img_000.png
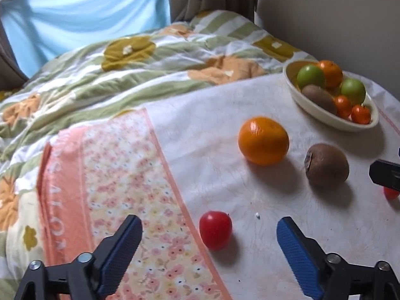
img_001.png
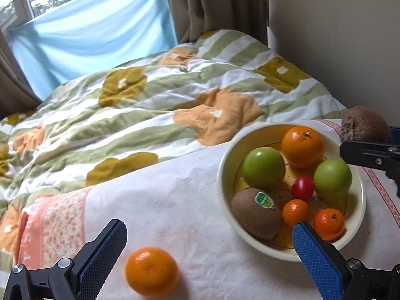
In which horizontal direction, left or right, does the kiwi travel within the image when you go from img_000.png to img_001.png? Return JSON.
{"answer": "left"}
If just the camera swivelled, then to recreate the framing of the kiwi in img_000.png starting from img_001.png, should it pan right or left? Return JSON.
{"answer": "left"}
